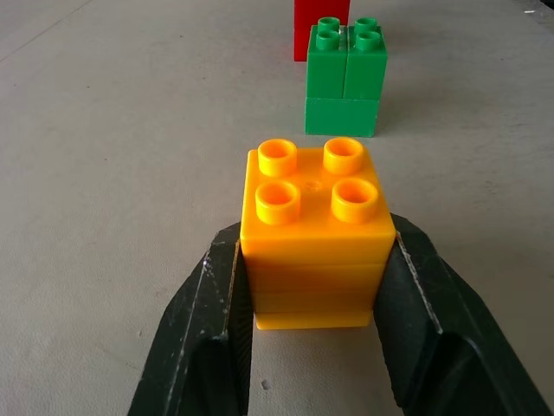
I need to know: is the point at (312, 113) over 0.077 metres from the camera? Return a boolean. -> true
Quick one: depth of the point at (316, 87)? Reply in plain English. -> The point at (316, 87) appears at a camera distance of 0.155 metres.
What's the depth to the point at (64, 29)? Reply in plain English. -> The camera sees the point at (64, 29) at a depth of 0.282 metres.
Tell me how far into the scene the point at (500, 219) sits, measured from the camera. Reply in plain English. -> The distance from the camera to the point at (500, 219) is 0.125 metres.
